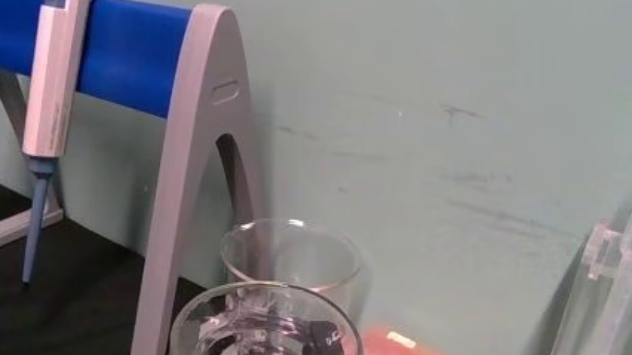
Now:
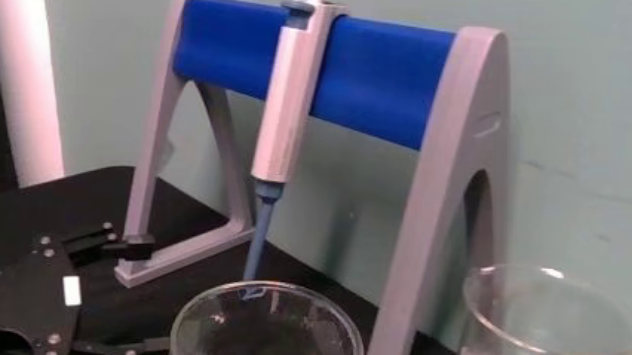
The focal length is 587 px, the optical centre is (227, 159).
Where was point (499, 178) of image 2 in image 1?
[246, 142]
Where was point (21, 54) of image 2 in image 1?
out of view
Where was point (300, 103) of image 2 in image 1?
[64, 79]
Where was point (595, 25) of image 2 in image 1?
[319, 4]
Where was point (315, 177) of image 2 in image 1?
[111, 155]
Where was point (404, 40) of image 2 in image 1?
[152, 17]
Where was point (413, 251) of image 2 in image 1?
[166, 212]
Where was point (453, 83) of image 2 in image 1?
[189, 56]
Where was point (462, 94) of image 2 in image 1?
[197, 65]
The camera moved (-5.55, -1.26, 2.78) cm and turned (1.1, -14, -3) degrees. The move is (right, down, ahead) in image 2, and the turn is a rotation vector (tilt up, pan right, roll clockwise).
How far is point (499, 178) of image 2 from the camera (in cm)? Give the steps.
In image 1: (246, 142)
Lens distortion: small
Corrected for the turn = (246, 142) rotated by (-1.1, 14, 3) degrees = (394, 158)
Disparity in x = 394 - 499 = -105 px
Pixels from centre = 394 - 227 = 167 px
Depth = (focal length × move right - pixels from centre × move ahead) / disparity = (587 × (-5.55) - 167 × 2.78) / (-105) = (-3257.85 - 464.26) / (-105) = -3722.11 / (-105) = 35.4 cm
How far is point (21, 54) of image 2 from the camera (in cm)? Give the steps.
In image 1: out of view, so can't triangulate
Depth ≈ 99.6 cm
